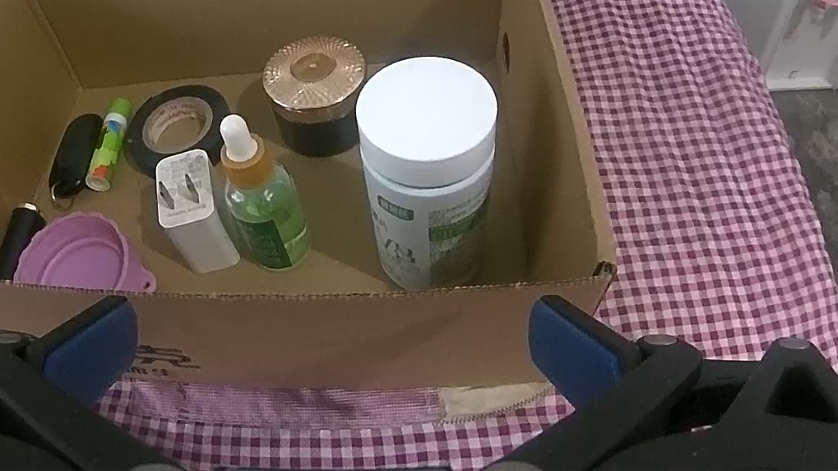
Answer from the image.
Along the camera's viewing axis, the green bottle is 257 millimeters out.
The width of the green bottle is 30 millimeters.
The direct distance between the cardboard box at x=141, y=16 and the green bottle at x=264, y=205 works out to 179 millimeters.
